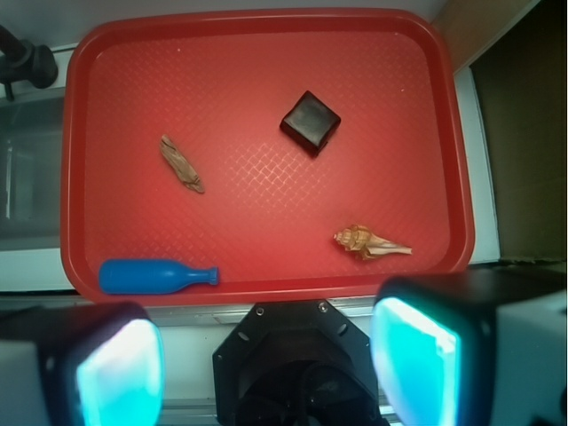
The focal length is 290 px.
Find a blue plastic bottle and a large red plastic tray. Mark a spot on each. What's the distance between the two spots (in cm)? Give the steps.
Blue plastic bottle: pixel (155, 276), depth ≈ 27.6 cm
Large red plastic tray: pixel (90, 177), depth ≈ 30.7 cm
Difference across the image ≈ 13.0 cm
Depth difference = 30.7 - 27.6 = 3.1 cm
Total distance = √(difference across the image² + depth difference²) = √(13.0² + 3.1²) = 13.4 cm
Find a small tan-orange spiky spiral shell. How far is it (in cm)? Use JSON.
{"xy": [368, 242], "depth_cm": 29.2}
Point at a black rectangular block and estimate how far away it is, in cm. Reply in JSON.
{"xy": [311, 121], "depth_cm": 29.8}
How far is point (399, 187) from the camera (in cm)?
30.9
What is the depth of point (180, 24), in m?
0.309
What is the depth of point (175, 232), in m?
0.302
